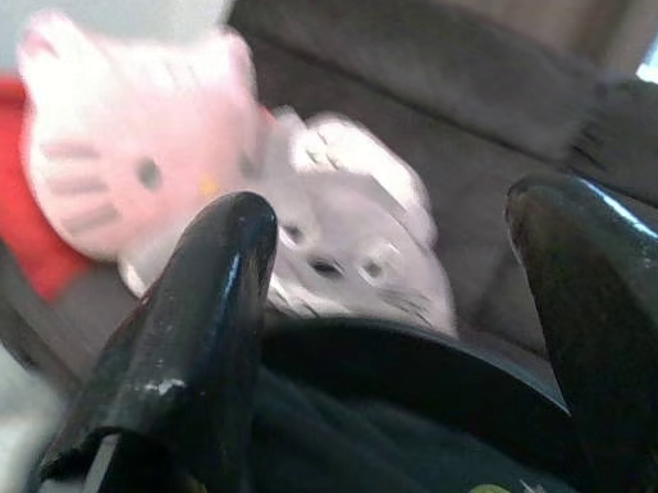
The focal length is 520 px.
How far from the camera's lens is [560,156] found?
94.1cm

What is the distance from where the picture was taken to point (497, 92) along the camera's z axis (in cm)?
96.4

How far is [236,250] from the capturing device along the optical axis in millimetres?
75

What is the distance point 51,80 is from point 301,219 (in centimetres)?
40.1

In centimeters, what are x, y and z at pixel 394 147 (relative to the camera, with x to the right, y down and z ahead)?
(13.0, -19.5, 102.3)

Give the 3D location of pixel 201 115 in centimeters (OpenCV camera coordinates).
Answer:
(-20.5, -21.0, 82.4)

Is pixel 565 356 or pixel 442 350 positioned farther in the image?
pixel 442 350

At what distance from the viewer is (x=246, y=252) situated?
0.077 metres

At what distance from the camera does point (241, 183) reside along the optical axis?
874 mm

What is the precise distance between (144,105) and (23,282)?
14.55 inches

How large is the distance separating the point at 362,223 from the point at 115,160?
14.35 inches

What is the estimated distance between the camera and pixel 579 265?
77 mm

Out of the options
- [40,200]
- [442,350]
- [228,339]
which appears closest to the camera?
[228,339]

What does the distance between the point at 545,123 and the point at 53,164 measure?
0.817 meters

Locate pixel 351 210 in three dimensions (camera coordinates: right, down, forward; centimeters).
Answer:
(3.1, -5.1, 72.9)

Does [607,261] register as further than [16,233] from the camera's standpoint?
No

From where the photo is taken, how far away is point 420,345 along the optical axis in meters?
0.386

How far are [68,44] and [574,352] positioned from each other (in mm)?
823

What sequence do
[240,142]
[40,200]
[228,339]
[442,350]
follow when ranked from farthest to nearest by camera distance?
1. [240,142]
2. [40,200]
3. [442,350]
4. [228,339]

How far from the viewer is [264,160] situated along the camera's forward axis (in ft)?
2.973

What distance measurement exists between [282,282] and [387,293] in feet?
0.496

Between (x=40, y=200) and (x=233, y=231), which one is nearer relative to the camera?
(x=233, y=231)

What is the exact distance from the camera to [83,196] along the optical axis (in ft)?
2.363
